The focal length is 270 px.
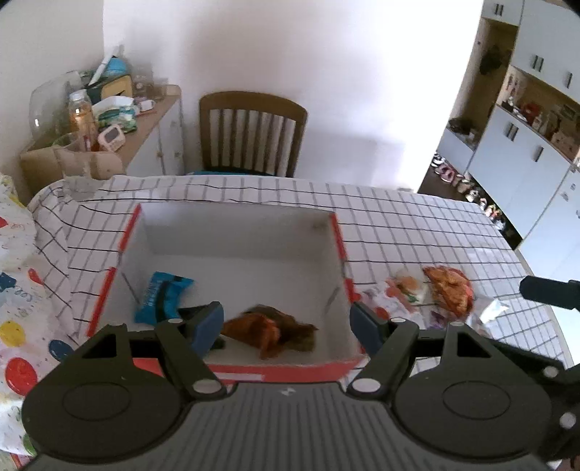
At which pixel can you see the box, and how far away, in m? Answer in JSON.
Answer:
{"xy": [232, 261], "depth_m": 0.406}

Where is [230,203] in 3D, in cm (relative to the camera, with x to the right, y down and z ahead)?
(-7.4, -5.0, 34.8)

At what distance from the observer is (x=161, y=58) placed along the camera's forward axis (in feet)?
2.59

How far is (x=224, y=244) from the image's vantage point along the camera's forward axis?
0.39 meters

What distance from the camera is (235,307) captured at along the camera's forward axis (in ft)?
1.16

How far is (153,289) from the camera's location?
32.2 centimetres

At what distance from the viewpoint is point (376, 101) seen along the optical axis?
1017 millimetres

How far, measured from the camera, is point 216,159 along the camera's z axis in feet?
3.71

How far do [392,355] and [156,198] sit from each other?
1.677ft

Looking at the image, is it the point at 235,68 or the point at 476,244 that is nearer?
the point at 476,244

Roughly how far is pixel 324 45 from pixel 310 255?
2.899ft

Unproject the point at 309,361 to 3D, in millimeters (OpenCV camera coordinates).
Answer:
(28, 149, 314)

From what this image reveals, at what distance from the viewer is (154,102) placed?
2.494 feet

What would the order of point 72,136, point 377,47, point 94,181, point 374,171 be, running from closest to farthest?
point 72,136 → point 94,181 → point 377,47 → point 374,171

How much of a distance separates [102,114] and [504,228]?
2.75 m

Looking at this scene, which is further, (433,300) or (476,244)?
(476,244)

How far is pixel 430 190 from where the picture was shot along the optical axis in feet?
7.02

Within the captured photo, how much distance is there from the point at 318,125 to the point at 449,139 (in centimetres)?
216.7
